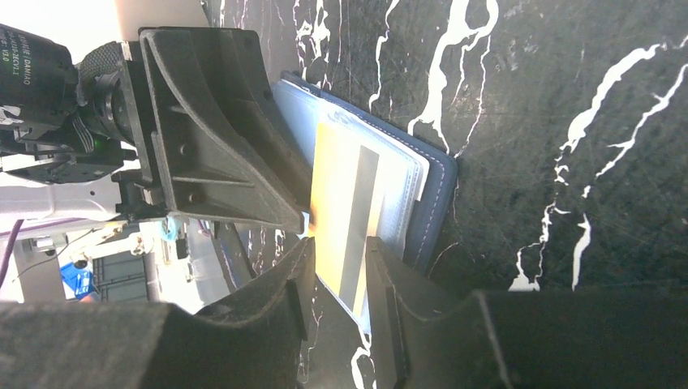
Prompt: Check whether the holder located at (439, 186) lies right of the TCP. (Y/N)
Response: Y

Prompt: How far does the arm still need to advance before the fingertips are even with the card located at (337, 179)? Tell me briefly.
Response: 3.5 cm along the approach axis.

